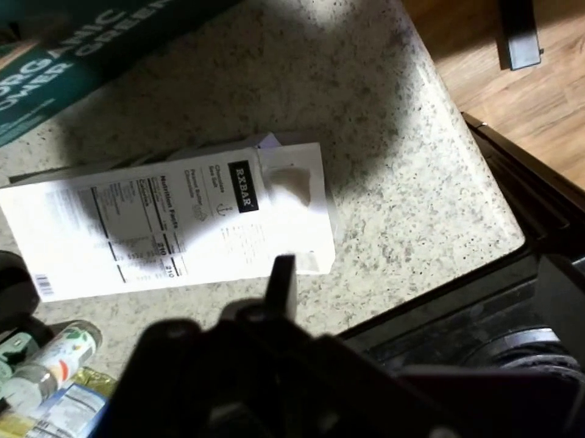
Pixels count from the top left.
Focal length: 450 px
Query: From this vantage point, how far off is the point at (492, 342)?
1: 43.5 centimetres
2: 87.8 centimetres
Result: 1
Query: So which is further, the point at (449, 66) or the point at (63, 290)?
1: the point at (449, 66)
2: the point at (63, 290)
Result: 1
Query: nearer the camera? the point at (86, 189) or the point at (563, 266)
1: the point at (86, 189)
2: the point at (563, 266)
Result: 2
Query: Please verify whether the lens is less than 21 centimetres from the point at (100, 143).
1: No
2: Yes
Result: 1
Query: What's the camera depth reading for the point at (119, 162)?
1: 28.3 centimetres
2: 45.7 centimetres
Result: 2
